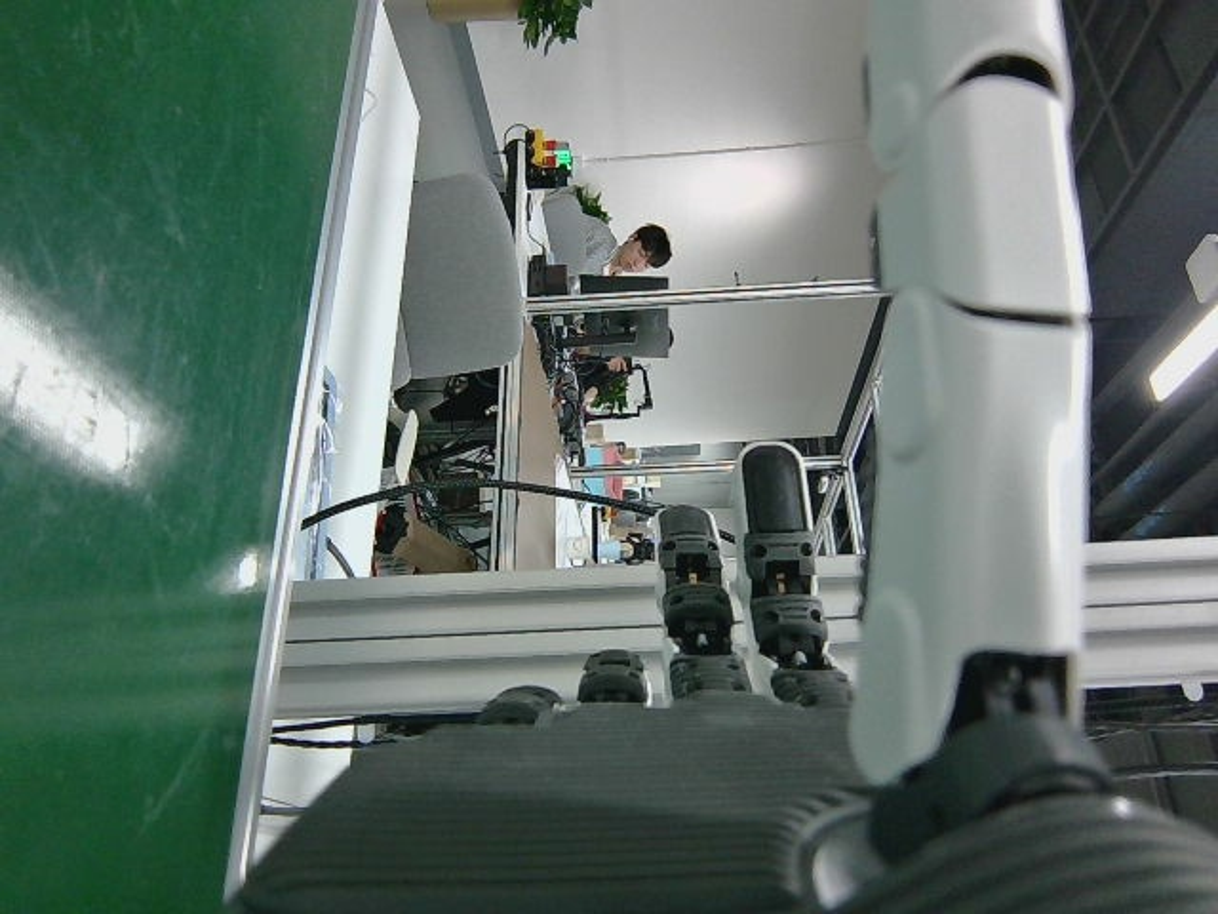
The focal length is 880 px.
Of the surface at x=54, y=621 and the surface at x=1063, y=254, the surface at x=54, y=621 is lower.
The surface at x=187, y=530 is 0 centimeters above the table.
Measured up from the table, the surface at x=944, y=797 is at 15 centimeters.
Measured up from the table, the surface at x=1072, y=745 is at 16 centimeters.
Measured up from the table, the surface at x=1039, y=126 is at 16 centimeters.
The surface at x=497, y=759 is 11 centimeters above the table.
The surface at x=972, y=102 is 16 centimeters above the table.
